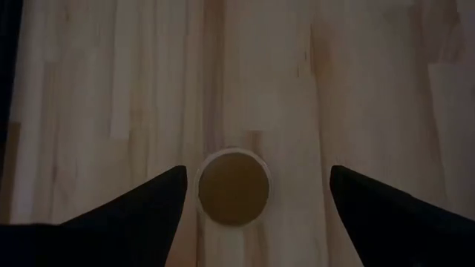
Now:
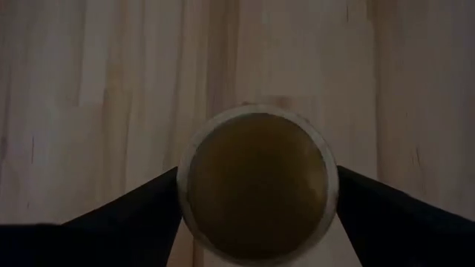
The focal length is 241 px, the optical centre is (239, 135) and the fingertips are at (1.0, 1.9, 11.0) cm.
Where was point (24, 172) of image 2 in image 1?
[71, 190]
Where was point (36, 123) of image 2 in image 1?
[79, 152]
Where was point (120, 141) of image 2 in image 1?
[142, 165]
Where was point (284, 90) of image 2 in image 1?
[257, 125]
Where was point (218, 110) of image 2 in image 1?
[211, 142]
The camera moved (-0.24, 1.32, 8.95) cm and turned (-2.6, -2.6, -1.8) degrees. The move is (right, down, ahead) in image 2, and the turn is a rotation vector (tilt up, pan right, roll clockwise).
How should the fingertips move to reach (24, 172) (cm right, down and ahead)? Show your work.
Match in image 1: (71, 190)
Lens distortion: small
Corrected for the turn = (71, 190) rotated by (2.6, 2.6, 1.8) degrees = (87, 172)
Disparity in x = 87 - 24 = 63 px
Pixels from centre = 87 - 239 = -152 px
Depth = (focal length * move right - pixels from centre * move ahead) / disparity = (241 * (-0.24) - (-152) * 8.95) / 63 = (-57.84 - (-1360.4)) / 63 = 1302.56 / 63 = 20.7 cm
Right of the camera ≈ -18.8 cm
Down from the camera ≈ 3.2 cm
From the fingertips = (right, down, depth) - fingertips = (-18.8, 3.2, 20.7) - (1.0, 1.9, 11.0) = (-19.8, 1.3, 9.7) cm
If I closed now, would that point be between the fingertips? no
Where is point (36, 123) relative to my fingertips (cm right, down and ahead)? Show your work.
Match in image 1: (79, 152)
Lens distortion: small
Corrected for the turn = (79, 152) rotated by (2.6, 2.6, 1.8) degrees = (94, 136)
Disparity in x = 94 - 36 = 58 px
Pixels from centre = 94 - 239 = -145 px
Depth = (focal length * move right - pixels from centre * move ahead) / disparity = (241 * (-0.24) - (-145) * 8.95) / 58 = (-57.84 - (-1297.75)) / 58 = 1239.91 / 58 = 21.4 cm
Right of the camera ≈ -18.3 cm
Down from the camera ≈ -1.1 cm
From the fingertips = (right, down, depth) - fingertips = (-18.3, -1.1, 21.4) - (1.0, 1.9, 11.0) = (-19.3, -3.0, 10.4) cm
If I closed now, would that point be between the fingertips? no
